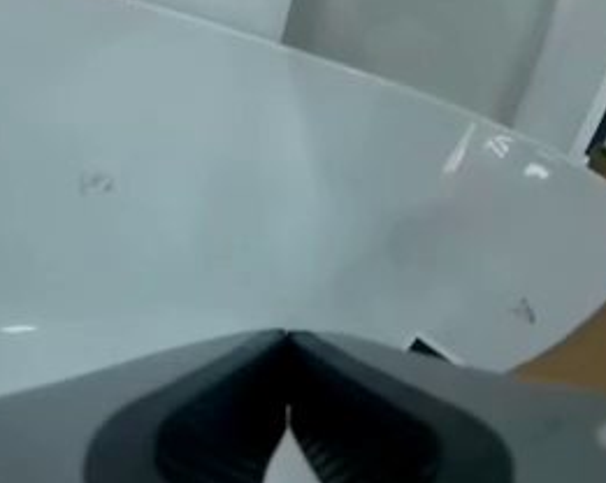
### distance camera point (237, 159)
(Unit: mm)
About 399 mm from the camera.

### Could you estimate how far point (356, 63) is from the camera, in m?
0.647 m or so.

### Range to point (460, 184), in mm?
493 mm or so.

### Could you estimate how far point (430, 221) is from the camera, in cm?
51.8 cm from the camera.

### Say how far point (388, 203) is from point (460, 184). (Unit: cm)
It's about 11.1 cm.

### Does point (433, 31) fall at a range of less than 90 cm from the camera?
Yes.

